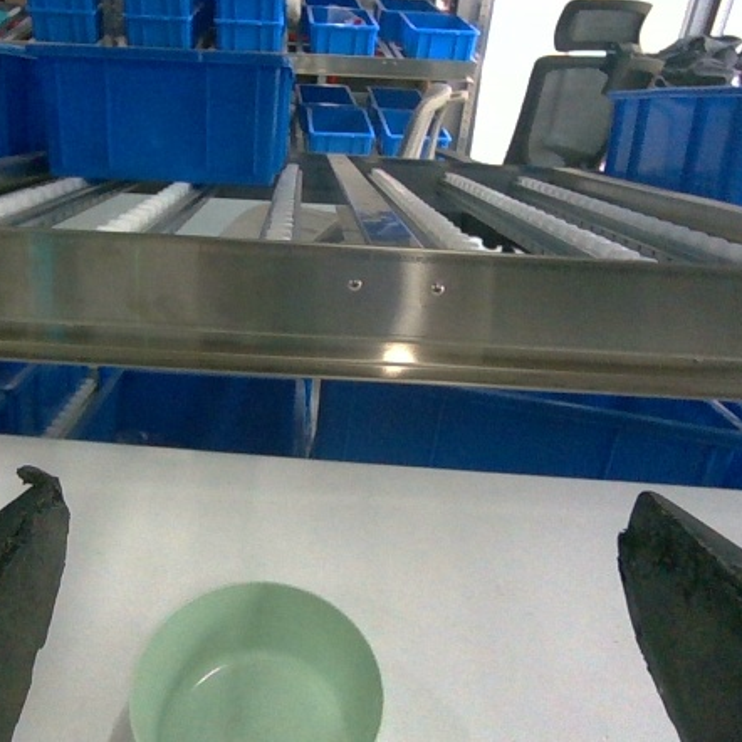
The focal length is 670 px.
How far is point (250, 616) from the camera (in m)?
0.38
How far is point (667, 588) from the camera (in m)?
0.09
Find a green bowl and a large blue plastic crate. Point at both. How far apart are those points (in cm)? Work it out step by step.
Green bowl: pixel (257, 662), depth ≈ 38.1 cm
Large blue plastic crate: pixel (660, 440), depth ≈ 74.7 cm
Gap across the image ≈ 44.0 cm
Depth gap = 74.7 - 38.1 = 36.6 cm
Total distance = sqrt(gap across the image^2 + depth gap^2) = sqrt(44.0^2 + 36.6^2) = 57.2 cm
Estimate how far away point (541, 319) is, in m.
0.49
